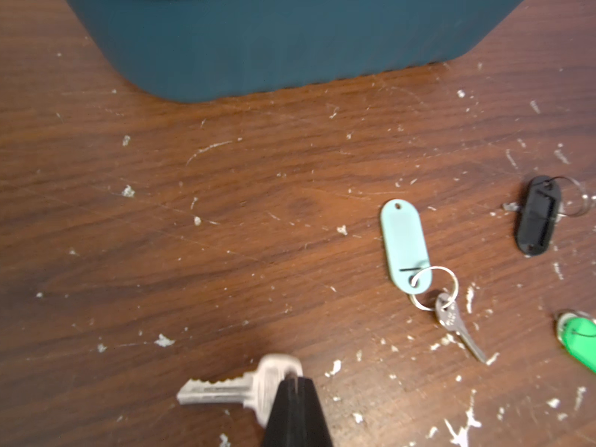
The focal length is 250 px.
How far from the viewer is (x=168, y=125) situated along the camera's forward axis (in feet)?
0.41

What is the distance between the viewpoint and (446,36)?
5.86 inches

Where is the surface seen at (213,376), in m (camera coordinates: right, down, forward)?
(-0.037, 0.064, 0.106)

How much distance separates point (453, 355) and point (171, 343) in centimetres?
14.3

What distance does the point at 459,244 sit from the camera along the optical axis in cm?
15.1

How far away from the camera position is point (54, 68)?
4.75 inches

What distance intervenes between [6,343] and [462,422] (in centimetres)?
21.1

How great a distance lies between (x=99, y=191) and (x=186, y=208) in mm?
39

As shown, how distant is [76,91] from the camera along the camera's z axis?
120mm

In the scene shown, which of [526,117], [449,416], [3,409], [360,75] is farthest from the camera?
[526,117]

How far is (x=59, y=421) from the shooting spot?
0.09 metres

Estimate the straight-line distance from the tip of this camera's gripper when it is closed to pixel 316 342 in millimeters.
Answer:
30

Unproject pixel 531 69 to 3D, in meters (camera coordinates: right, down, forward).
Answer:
(0.171, -0.105, 0.200)

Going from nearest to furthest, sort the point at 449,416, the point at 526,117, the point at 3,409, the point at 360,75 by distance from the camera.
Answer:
the point at 3,409 < the point at 449,416 < the point at 360,75 < the point at 526,117

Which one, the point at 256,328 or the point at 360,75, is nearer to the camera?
the point at 256,328

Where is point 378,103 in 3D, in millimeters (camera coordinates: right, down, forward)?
(49, -67, 159)

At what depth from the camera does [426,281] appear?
13.4 cm

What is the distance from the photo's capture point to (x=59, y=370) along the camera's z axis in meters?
0.09

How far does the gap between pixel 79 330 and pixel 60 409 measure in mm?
28

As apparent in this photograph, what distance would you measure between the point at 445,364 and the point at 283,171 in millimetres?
128

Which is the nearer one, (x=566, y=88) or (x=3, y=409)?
(x=3, y=409)

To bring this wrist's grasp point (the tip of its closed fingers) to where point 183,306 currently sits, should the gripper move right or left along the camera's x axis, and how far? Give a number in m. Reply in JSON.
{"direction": "left", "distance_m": 0.048}

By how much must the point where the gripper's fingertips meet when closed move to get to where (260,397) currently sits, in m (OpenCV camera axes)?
(-0.013, 0.014, 0.013)

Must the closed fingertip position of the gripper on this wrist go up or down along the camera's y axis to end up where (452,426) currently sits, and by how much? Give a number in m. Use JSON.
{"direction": "down", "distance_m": 0.040}

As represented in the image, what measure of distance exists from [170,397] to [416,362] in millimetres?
119

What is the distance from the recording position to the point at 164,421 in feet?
0.32

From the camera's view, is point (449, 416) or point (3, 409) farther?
point (449, 416)
